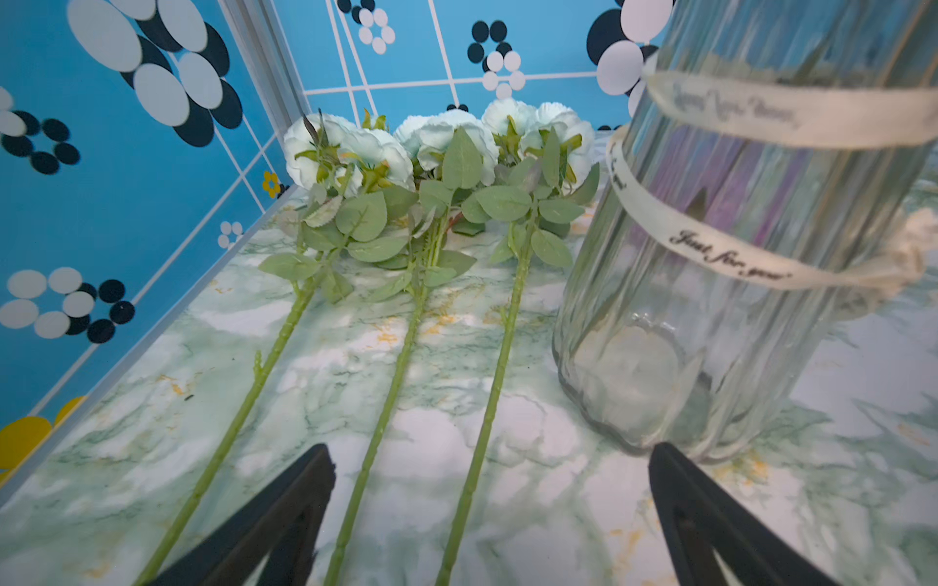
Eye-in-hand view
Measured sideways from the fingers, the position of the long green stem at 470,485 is 0.7 centimetres to the left.
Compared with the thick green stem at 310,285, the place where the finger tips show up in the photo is lower.
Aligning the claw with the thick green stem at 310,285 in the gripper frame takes 12.1 centimetres to the left and 2.1 centimetres down.
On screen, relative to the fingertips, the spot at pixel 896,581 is lower.
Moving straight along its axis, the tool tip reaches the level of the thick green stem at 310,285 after 13.8 centimetres.
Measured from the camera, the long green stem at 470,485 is 15.7 centimetres away.
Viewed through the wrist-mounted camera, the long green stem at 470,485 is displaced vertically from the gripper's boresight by 6.7 centimetres down.
